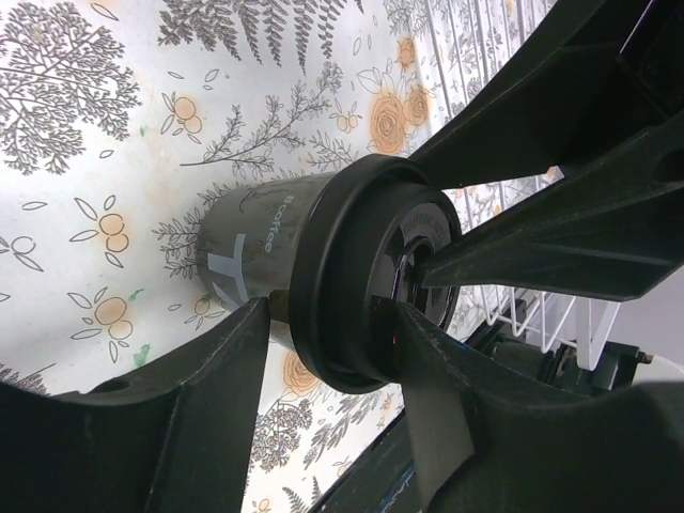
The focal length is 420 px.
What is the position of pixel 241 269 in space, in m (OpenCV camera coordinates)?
(-0.037, 0.004, 0.166)

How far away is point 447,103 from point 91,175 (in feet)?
0.93

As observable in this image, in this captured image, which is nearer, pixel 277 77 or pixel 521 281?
pixel 521 281

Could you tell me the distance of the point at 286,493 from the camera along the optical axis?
27.3 centimetres

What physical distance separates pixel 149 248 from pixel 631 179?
0.18m

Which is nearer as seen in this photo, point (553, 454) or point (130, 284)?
point (553, 454)

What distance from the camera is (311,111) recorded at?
0.24m

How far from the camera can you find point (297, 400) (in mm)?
268

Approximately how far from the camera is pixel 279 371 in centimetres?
25.3

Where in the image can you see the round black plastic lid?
(347,230)

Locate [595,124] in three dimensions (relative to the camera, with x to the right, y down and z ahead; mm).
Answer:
(100, -52, 158)

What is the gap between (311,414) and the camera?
0.917 ft

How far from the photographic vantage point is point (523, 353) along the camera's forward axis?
17.79 inches

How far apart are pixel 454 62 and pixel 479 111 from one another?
23.3 centimetres

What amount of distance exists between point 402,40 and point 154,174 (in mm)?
206

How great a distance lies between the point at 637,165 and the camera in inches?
4.35

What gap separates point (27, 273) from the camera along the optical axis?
0.15 metres

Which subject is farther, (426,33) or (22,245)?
(426,33)
